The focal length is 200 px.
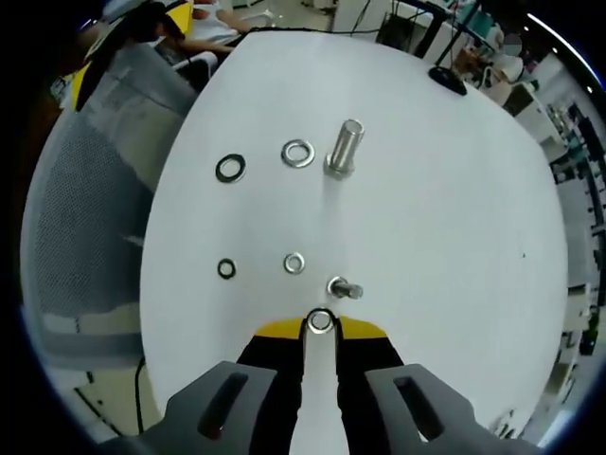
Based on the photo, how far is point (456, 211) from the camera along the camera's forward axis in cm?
20.4

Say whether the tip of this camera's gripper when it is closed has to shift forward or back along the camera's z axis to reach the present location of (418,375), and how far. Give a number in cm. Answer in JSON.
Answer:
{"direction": "back", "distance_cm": 7.6}

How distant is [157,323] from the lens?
15.1 cm

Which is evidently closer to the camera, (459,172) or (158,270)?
(158,270)

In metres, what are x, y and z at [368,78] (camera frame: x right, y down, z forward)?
(0.095, -0.246, 0.244)

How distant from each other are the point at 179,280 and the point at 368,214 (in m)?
0.200

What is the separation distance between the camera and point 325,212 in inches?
7.43

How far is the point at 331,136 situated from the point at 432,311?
22.3cm

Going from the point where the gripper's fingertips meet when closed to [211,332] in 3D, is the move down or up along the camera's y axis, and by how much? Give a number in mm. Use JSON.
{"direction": "down", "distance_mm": 34}

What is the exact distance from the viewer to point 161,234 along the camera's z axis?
0.563 feet

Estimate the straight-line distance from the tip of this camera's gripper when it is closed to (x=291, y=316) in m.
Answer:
0.048

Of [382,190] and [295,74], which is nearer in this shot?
[382,190]

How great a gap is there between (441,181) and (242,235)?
0.242m

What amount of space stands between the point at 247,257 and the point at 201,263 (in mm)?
48

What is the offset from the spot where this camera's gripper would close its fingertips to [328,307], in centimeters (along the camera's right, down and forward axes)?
(1.2, 0.6, 4.5)

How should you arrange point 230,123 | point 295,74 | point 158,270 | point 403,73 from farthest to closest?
point 403,73 → point 295,74 → point 230,123 → point 158,270

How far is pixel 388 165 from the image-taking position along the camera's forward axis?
0.679 feet

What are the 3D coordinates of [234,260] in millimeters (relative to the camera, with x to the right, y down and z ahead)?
(-69, 26, 173)

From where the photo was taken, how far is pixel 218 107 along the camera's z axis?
21.0cm

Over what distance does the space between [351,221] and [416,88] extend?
0.294 metres

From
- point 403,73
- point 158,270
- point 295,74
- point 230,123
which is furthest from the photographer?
point 403,73

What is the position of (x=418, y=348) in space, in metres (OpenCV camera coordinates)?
(0.117, 0.126, 0.166)

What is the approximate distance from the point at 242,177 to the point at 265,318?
13.7 cm

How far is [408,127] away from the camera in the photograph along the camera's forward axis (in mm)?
225

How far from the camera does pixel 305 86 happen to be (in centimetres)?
22.7

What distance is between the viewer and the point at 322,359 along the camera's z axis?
0.522ft
